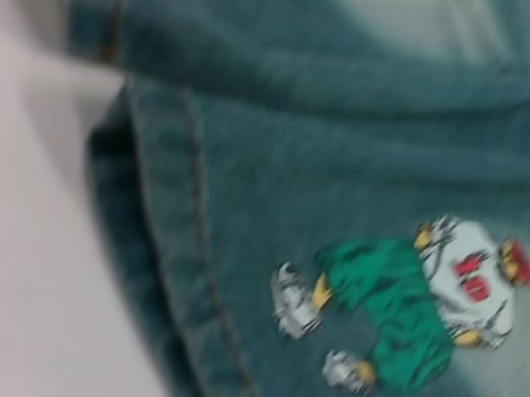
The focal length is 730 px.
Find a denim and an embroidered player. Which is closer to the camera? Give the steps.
Denim: at (301, 112), depth ≈ 25.7 cm
Embroidered player: at (437, 291), depth ≈ 29.0 cm
Compare the depths: 25.7 < 29.0
Closer to the camera: denim
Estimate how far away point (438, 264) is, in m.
0.298
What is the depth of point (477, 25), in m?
0.407
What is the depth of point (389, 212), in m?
0.288
